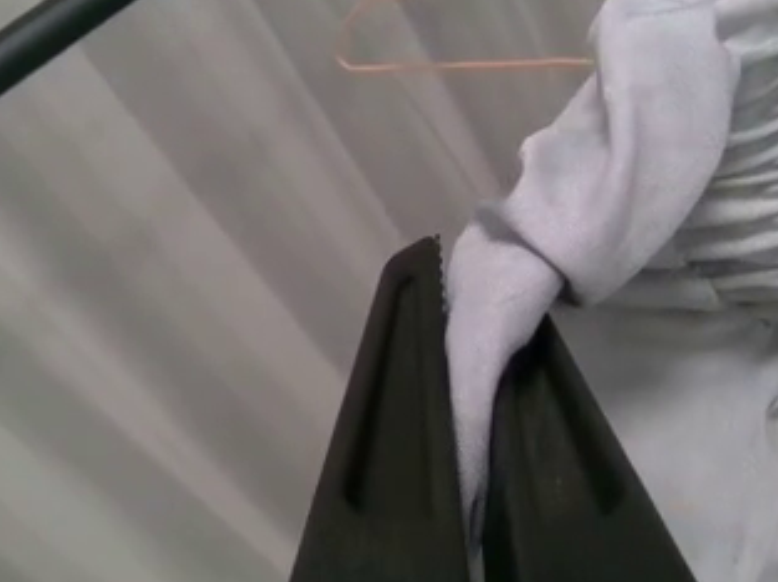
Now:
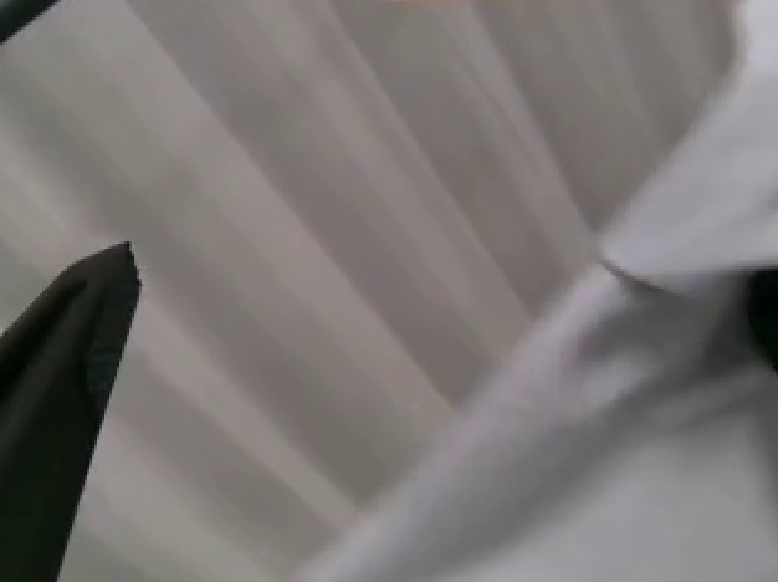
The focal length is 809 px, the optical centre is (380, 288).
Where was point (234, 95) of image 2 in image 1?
[202, 157]
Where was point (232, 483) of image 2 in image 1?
[197, 541]
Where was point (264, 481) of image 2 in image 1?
[230, 538]
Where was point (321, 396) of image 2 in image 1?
[287, 452]
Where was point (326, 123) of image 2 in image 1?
[292, 183]
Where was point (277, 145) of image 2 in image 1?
[244, 205]
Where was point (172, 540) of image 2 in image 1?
out of view
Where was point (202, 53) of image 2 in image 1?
[171, 117]
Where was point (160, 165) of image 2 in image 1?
[128, 225]
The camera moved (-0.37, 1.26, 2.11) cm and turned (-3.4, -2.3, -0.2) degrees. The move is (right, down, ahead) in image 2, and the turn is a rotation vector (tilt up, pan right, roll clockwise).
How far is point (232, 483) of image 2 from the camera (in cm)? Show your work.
In image 1: (197, 541)
Lens distortion: small
Corrected for the turn = (197, 541) rotated by (3.4, 2.3, 0.2) degrees = (233, 487)
Parallax in y = 487 - 483 = 4 px, too small to triangulate
Estimated depth ≈ 126.7 cm
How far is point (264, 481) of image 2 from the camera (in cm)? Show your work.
In image 1: (230, 538)
Lens distortion: small
Corrected for the turn = (230, 538) rotated by (3.4, 2.3, 0.2) degrees = (265, 484)
Parallax in y = 484 - 481 = 3 px, too small to triangulate
Estimated depth ≈ 129.3 cm
